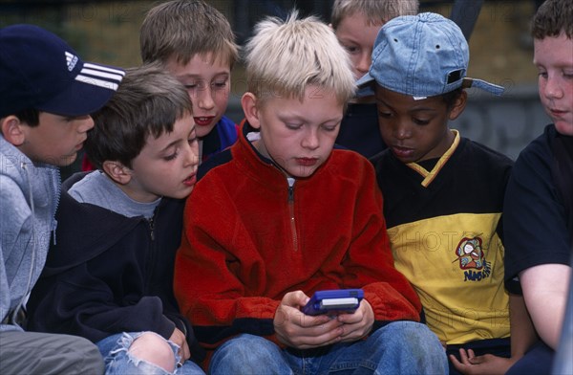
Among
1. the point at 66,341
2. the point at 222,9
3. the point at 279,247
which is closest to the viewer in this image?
the point at 66,341

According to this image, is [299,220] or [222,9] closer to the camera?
[299,220]

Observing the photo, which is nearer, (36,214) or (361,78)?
(36,214)

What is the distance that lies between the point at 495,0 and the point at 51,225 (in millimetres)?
9218

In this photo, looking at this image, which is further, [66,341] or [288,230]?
[288,230]

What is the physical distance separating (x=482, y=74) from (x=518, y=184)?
476 inches

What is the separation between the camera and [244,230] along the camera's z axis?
5984 millimetres

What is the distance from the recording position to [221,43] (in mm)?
7109

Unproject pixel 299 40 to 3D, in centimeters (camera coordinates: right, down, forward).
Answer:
(4, -48, 624)

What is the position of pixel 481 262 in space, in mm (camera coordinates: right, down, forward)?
(649, 249, 6285)

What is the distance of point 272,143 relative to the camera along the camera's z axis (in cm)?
610

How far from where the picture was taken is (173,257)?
6.25 meters

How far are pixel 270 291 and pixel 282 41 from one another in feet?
2.75

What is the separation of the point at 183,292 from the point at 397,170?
0.98 meters

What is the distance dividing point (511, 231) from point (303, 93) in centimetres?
78

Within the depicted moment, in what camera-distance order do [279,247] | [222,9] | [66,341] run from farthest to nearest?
1. [222,9]
2. [279,247]
3. [66,341]

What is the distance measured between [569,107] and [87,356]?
1.70m

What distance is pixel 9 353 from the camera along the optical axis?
5.07 m

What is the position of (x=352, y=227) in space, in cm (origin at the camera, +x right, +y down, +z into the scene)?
(22, 13, 623)

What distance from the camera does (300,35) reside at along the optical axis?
20.6 feet

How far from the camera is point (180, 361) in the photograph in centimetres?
574

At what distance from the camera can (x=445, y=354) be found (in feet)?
18.5

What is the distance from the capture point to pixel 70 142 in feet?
18.8
